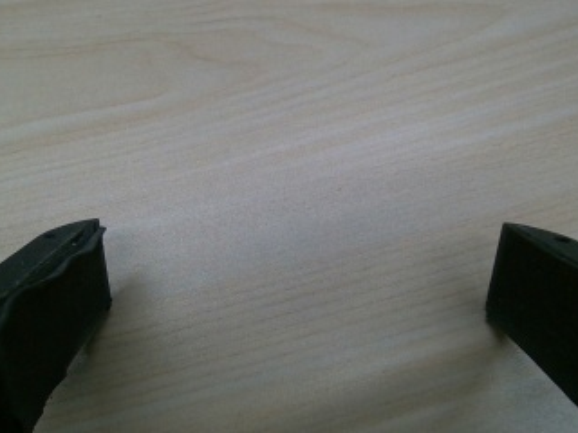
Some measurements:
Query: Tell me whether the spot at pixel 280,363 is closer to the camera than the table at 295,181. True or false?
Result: True.
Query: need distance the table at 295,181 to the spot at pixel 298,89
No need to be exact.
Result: 35 millimetres.
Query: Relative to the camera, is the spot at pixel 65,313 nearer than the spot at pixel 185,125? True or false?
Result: True.
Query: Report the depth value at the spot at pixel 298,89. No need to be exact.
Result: 129 millimetres.
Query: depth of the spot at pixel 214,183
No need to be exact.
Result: 112 millimetres.
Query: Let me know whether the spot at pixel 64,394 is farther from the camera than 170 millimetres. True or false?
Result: False.
